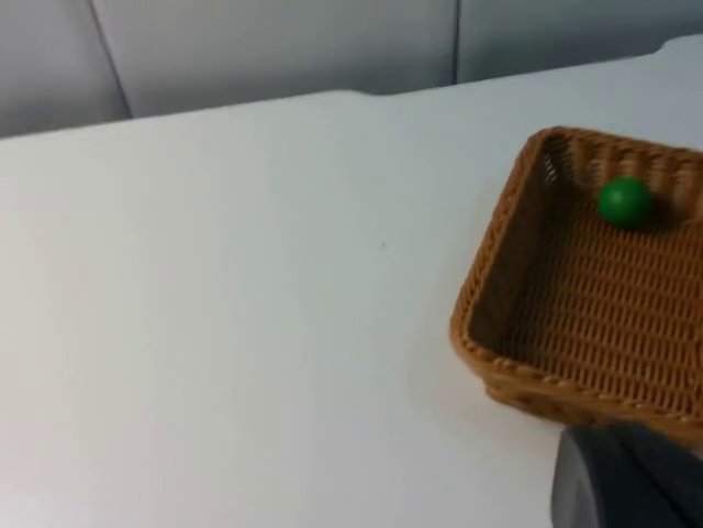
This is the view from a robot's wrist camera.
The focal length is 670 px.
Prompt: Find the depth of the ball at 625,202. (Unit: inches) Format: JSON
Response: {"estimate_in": 23}

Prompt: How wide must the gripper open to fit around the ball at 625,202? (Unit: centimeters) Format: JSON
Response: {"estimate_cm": 5}

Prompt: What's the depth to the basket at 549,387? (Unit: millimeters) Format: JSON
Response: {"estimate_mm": 433}

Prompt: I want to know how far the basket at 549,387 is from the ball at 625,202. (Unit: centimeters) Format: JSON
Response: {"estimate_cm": 23}

